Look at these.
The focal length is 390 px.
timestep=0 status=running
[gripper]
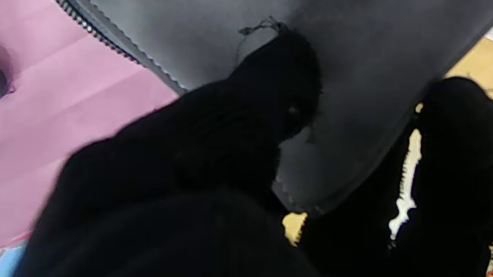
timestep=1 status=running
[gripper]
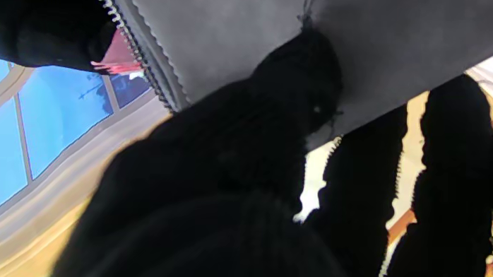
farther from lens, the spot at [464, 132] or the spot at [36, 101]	spot at [36, 101]
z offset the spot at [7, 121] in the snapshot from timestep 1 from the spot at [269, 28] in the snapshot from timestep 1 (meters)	0.751
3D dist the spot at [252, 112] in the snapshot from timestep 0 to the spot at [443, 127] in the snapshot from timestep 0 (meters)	0.058
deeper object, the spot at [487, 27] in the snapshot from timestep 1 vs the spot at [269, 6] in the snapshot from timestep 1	spot at [269, 6] in the snapshot from timestep 1
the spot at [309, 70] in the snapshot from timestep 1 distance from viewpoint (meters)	0.100
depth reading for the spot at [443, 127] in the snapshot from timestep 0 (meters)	0.102
